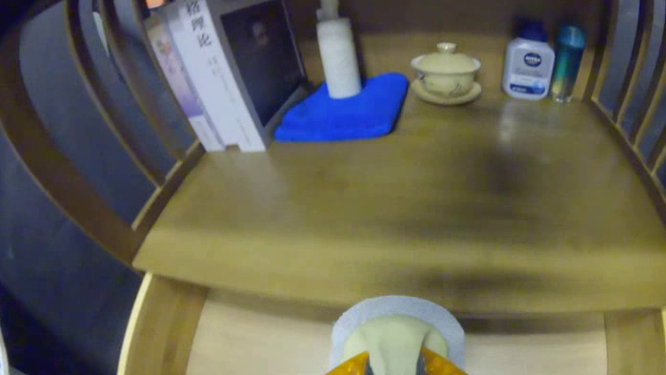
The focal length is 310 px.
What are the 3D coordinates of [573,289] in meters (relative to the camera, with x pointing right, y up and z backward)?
(0.160, -0.075, -0.149)

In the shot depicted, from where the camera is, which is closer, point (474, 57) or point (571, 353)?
point (571, 353)

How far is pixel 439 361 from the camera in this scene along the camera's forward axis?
0.109 metres

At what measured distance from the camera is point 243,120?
331mm

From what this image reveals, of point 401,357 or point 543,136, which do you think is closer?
point 401,357

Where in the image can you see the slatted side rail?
[94,75]

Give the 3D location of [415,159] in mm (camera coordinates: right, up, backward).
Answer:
(77, 31, -283)

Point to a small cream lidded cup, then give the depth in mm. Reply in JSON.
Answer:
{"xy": [446, 70], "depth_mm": 297}

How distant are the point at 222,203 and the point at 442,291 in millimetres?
230

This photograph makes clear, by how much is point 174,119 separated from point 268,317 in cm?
29.7

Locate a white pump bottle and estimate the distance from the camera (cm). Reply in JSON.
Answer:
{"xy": [338, 48], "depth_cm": 34.7}

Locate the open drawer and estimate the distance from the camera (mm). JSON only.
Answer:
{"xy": [257, 362], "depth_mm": 283}

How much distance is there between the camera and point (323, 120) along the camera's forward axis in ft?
1.124

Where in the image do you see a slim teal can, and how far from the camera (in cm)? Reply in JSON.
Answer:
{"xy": [568, 62], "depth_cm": 26.9}

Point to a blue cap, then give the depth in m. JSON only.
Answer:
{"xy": [531, 31], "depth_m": 0.260}

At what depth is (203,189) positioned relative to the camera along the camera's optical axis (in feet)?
1.082

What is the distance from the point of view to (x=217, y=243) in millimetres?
261

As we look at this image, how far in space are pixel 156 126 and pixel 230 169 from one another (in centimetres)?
11.6

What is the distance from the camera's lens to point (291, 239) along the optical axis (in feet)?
0.798

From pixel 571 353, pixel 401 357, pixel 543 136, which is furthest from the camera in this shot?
pixel 543 136

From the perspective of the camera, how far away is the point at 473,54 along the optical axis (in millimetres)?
338

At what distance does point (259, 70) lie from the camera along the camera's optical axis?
0.337m

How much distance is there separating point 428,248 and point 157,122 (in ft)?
1.089
